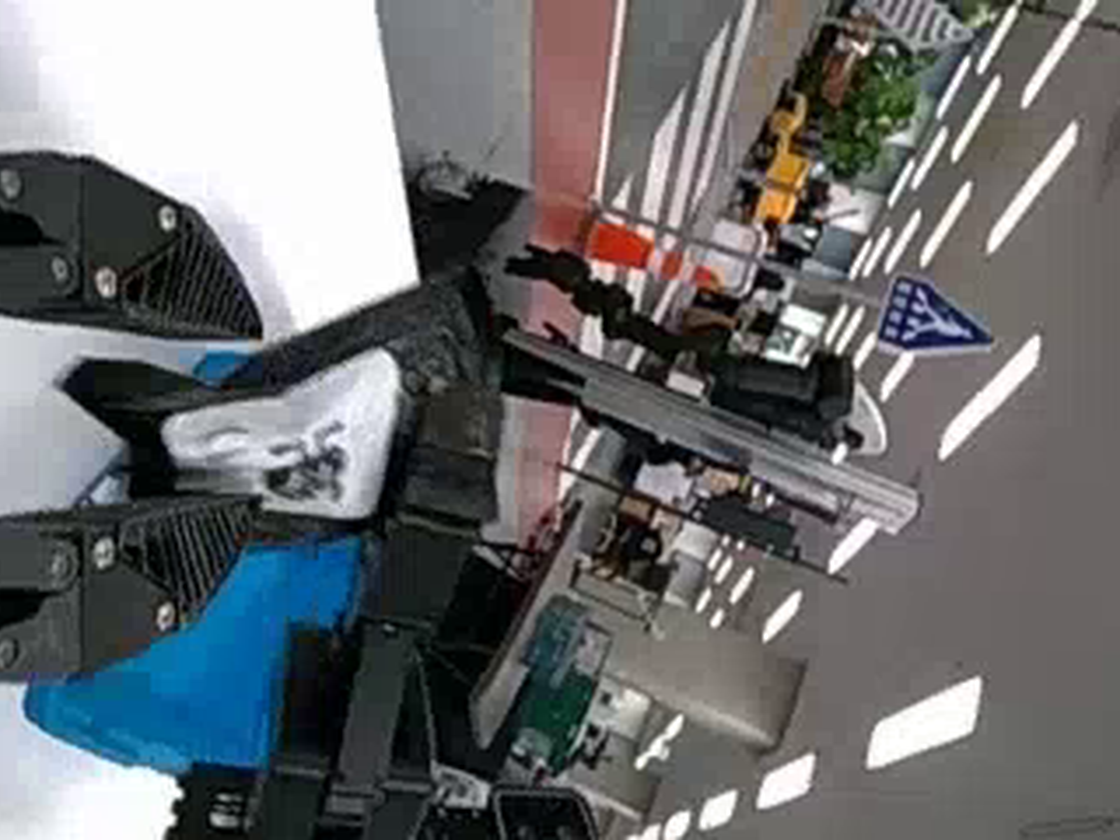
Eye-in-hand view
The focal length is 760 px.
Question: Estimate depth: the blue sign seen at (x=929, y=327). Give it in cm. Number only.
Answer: 335.8

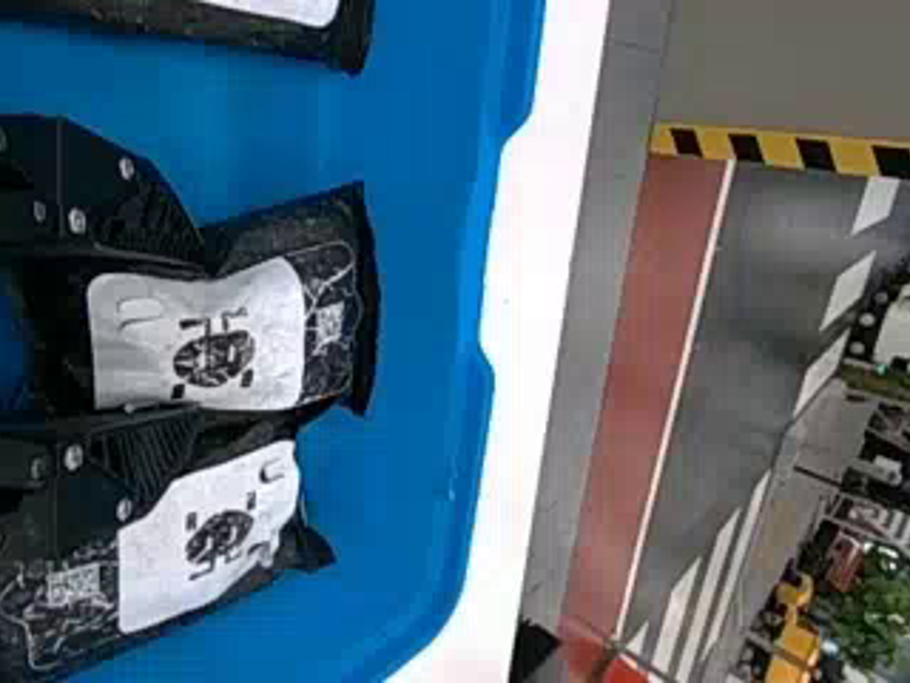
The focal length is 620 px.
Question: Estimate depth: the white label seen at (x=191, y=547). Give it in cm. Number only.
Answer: 20.5

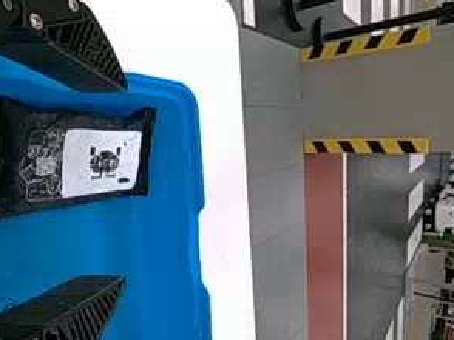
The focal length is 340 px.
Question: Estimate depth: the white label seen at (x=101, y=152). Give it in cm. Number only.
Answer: 27.3

